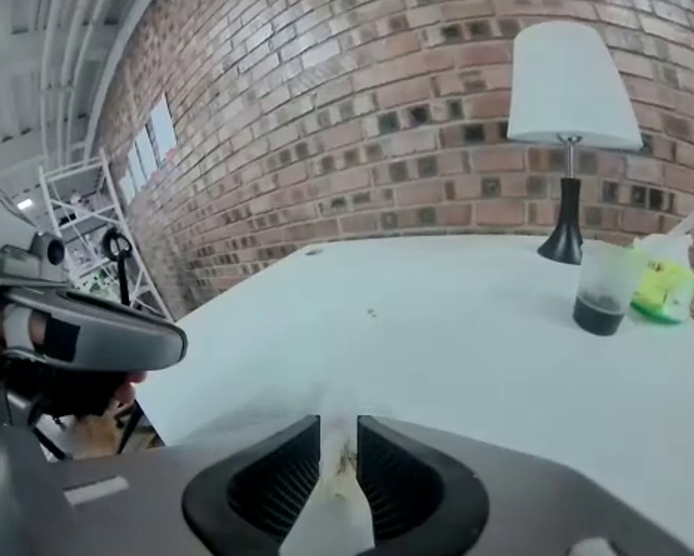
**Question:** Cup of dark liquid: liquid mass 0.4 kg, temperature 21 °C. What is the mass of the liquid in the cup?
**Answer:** 0.4 kg

**Question:** Is the camera closer to the spot at x=454, y=307 than to the spot at pixel x=337, y=460? (yes/no)
**Answer:** no

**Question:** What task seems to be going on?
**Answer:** The gripper seems to be working at the white table, perhaps wiping it or handling something pale held between its jaws.

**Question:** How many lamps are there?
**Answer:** There is one lamp.

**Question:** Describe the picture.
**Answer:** A black gripper faces a white table holding a lamp, a cup of dark liquid and a bright yellow-green package, with a brick wall behind.

